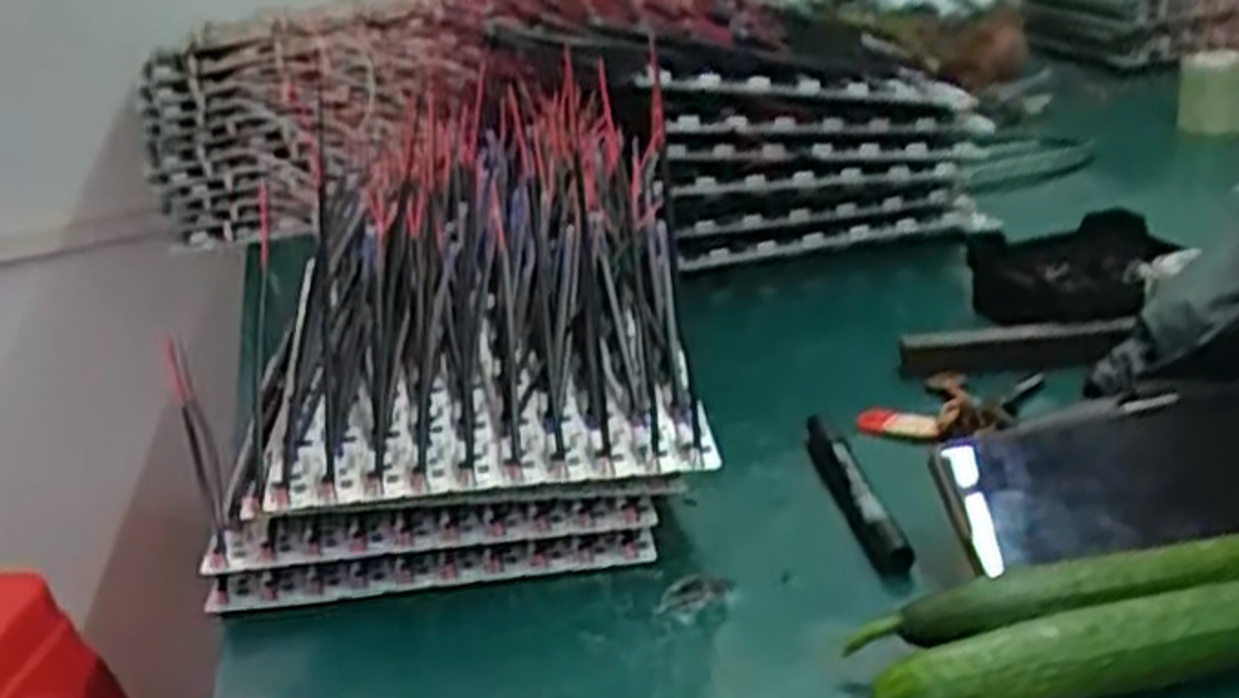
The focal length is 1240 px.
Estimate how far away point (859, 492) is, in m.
0.577
